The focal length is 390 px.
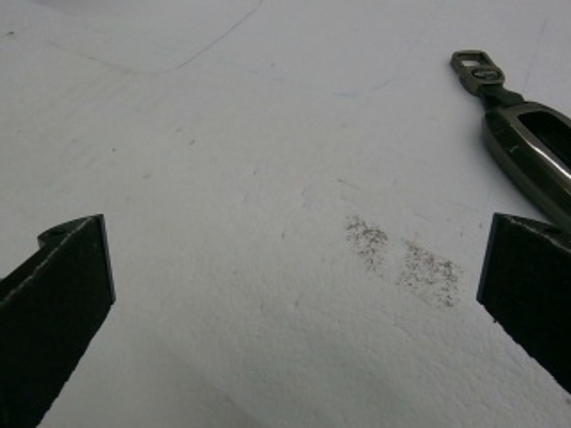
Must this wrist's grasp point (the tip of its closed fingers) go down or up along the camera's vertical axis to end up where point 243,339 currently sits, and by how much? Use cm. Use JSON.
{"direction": "down", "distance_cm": 4.0}

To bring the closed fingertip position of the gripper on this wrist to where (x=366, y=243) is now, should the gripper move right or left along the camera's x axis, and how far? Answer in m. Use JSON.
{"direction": "right", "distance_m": 0.035}

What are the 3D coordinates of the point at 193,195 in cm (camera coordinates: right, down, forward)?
(-4.5, -0.9, 18.7)

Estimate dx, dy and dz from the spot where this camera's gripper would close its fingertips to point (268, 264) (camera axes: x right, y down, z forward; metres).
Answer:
(-0.007, 0.015, 0.051)

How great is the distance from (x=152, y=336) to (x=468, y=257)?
13.1 cm

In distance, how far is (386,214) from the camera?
18.0cm

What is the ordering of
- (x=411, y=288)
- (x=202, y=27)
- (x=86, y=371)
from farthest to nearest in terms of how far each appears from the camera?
(x=202, y=27) → (x=411, y=288) → (x=86, y=371)

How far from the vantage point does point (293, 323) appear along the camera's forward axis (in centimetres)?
14.7

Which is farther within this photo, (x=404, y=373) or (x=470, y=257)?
(x=470, y=257)

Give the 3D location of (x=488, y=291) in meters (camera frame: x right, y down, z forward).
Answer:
(0.047, 0.018, 0.094)

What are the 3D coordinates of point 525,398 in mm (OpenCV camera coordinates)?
(78, 60, 132)

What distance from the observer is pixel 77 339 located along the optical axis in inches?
2.93

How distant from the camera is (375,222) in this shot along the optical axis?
178 mm

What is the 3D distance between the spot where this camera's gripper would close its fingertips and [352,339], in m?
0.056

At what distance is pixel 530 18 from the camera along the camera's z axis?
0.294 meters

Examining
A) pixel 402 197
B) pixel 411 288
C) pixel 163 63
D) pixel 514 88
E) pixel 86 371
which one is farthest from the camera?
pixel 163 63

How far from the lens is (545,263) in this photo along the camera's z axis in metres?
0.079

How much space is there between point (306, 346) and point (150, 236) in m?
0.084

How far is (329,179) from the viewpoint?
0.638ft

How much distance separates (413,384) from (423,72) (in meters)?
0.194

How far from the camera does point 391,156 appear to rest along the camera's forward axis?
0.205m

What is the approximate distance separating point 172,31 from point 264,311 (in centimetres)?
23.9

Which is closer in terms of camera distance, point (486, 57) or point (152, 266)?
point (152, 266)

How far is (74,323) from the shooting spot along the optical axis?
7.3 cm

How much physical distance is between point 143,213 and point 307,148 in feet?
0.297

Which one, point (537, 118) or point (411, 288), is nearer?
point (411, 288)

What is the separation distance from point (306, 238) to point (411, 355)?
0.202 ft
